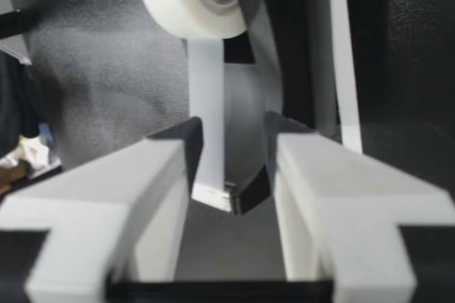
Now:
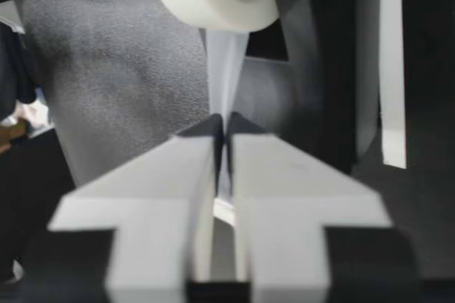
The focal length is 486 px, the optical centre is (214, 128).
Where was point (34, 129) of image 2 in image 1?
[35, 170]
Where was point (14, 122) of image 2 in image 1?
[15, 163]
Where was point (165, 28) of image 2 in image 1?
[157, 51]
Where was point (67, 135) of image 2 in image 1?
[69, 159]
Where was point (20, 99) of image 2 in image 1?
[23, 134]
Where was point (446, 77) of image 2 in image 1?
[387, 76]
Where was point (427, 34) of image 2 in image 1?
[369, 41]
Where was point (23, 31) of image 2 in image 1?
[29, 62]
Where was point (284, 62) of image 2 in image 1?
[253, 66]
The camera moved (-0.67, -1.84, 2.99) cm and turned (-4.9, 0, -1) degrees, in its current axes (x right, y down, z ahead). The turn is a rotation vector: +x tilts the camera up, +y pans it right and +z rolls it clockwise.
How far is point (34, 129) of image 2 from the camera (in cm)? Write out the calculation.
In image 1: (35, 170)
Lens distortion: small
Without the rotation = (35, 170) rotated by (4.9, 0, 1) degrees = (35, 125)
Parallax in y = 125 − 129 = -4 px, too small to triangulate
Depth ≈ 245.1 cm
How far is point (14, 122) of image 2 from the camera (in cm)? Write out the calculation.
In image 1: (15, 163)
Lens distortion: small
Without the rotation = (15, 163) rotated by (4.9, 0, 1) degrees = (15, 118)
Parallax in y = 118 − 122 = -4 px, too small to triangulate
Depth ≈ 249.8 cm
